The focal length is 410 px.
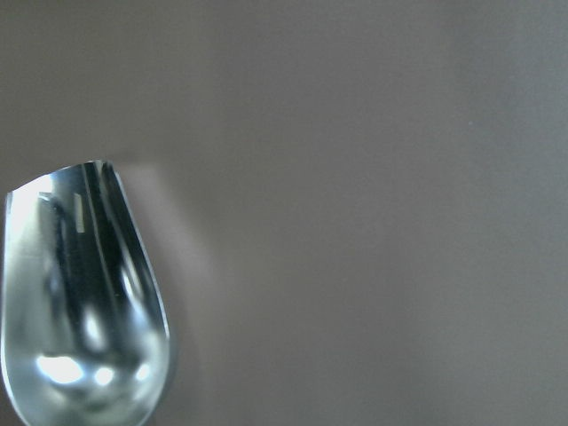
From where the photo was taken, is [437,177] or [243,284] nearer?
[437,177]

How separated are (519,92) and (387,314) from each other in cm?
13.3

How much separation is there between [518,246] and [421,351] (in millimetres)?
76

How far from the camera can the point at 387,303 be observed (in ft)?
0.739

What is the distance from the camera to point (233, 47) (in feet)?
0.732

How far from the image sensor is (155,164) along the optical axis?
0.776 ft

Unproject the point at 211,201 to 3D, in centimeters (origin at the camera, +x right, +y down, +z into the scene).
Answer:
(-4.2, -0.6, 23.4)

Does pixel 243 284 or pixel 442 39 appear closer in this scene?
pixel 442 39

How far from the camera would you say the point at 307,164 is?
224 millimetres

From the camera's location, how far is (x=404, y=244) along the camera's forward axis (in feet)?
0.723

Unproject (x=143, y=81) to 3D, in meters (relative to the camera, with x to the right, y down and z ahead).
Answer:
(-0.080, -0.074, 0.232)

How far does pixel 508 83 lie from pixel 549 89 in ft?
0.064

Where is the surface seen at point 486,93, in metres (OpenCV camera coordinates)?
(0.102, -0.059, 0.206)

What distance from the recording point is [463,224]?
21.5 cm

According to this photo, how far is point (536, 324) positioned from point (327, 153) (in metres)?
0.141

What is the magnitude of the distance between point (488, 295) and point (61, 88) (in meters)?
0.266

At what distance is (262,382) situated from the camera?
0.241 meters

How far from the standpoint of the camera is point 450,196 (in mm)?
214

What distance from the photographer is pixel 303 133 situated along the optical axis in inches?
8.75

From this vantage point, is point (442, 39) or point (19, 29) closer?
point (442, 39)

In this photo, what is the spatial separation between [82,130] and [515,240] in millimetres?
247
